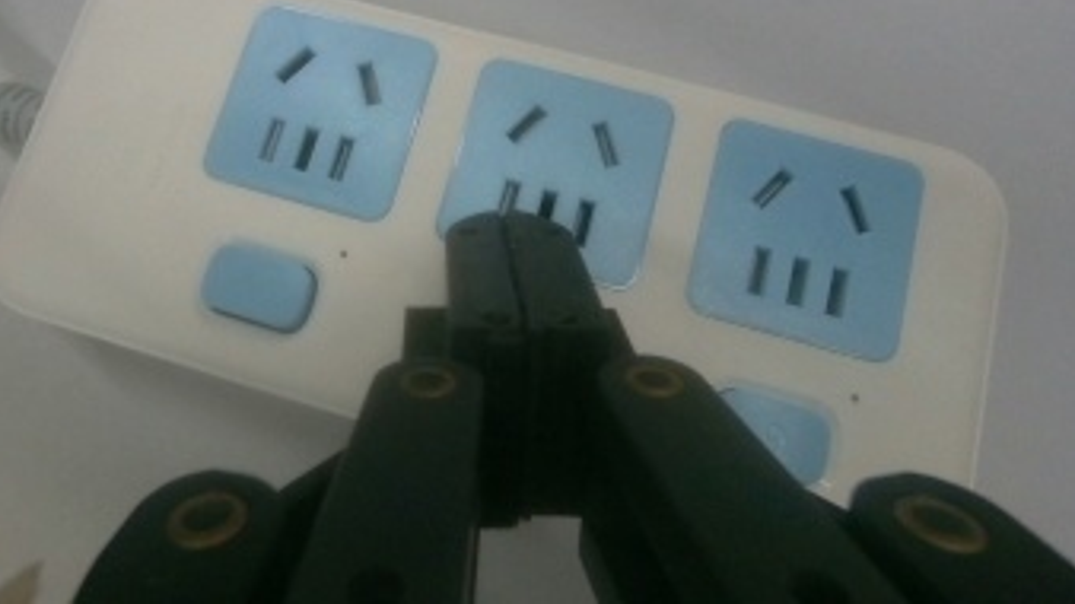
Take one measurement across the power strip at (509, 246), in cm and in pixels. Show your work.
Real span ≈ 16.4 cm
Opposite edges: (35, 130), (986, 363)
Span in the image = √((986 − 35)² + (363 − 130)²) = 979 px
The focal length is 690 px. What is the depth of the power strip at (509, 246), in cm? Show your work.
Distance = focal length × real span ÷ span in the image = 690 × 16.4 ÷ 979 = 11.6 cm
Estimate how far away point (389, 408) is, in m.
0.067
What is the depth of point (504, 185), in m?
0.116
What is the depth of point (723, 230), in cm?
11.3
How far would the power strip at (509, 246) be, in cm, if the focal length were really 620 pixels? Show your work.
Distance = focal length × real span ÷ span in the image = 620 × 16.4 ÷ 979 = 10.4 cm
